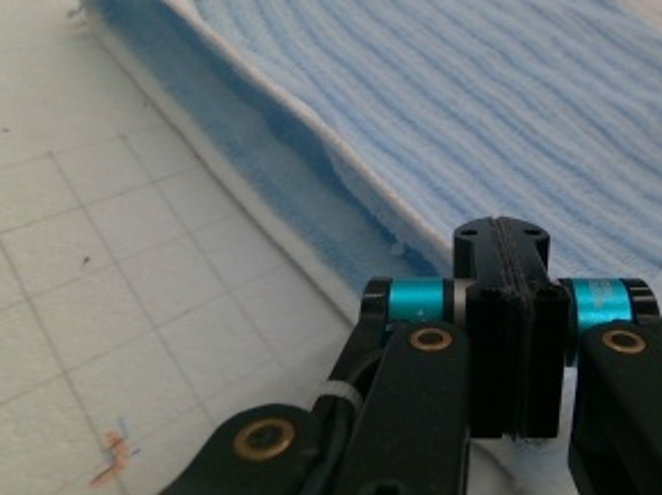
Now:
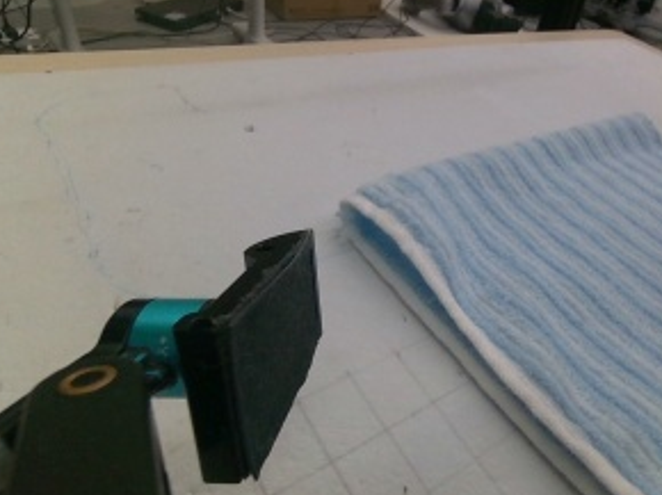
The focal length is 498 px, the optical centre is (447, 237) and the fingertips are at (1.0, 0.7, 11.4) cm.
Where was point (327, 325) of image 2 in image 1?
[40, 105]
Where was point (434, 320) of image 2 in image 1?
[173, 104]
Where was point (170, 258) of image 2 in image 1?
out of view
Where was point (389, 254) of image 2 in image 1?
[135, 35]
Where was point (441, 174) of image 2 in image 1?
out of view
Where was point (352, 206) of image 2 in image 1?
out of view
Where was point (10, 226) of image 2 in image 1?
out of view
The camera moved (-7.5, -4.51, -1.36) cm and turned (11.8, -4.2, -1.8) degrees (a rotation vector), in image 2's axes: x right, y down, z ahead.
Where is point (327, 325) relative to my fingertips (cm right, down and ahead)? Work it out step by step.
In image 1: (40, 105)
Lens distortion: small
With the camera's turn undone = (40, 105) rotated by (-11.8, 4.2, 1.8) degrees = (112, 204)
Disparity in x = 112 - 327 = -215 px
Pixels from centre = 112 - 447 = -335 px
Depth = (focal length * move right - pixels from centre * move ahead) / disparity = (498 * (-7.5) - (-335) * (-1.36)) / (-215) = (-3735 - 455.6) / (-215) = -4190.6 / (-215) = 19.5 cm
Right of the camera = (x - centre x) * depth / focal length = (327 - 447) * 19.5 / 498 = -4.7 cm
Down from the camera = (y - centre y) * depth / focal length = (325 - 237) * 19.5 / 498 = 3.4 cm
From the fingertips = (right, down, depth) - fingertips = (-4.7, 3.4, 19.5) - (1.0, 0.7, 11.4) = (-5.7, 2.7, 8.1) cm
If I closed now, would that point be between the fingertips? no
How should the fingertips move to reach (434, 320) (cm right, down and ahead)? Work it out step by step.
In image 1: (173, 104)
Lens distortion: small
With the camera's turn undone = (173, 104) rotated by (-11.8, 4.2, 1.8) degrees = (229, 205)
Disparity in x = 229 - 434 = -205 px
Pixels from centre = 229 - 447 = -218 px
Depth = (focal length * move right - pixels from centre * move ahead) / disparity = (498 * (-7.5) - (-218) * (-1.36)) / (-205) = (-3735 - 296.48) / (-205) = -4031.48 / (-205) = 19.7 cm
Right of the camera = (x - centre x) * depth / focal length = (434 - 447) * 19.7 / 498 = -0.5 cm
Down from the camera = (y - centre y) * depth / focal length = (320 - 237) * 19.7 / 498 = 3.3 cm
From the fingertips = (right, down, depth) - fingertips = (-0.5, 3.3, 19.7) - (1.0, 0.7, 11.4) = (-1.5, 2.6, 8.3) cm
If I closed now, would that point be between the fingertips? no
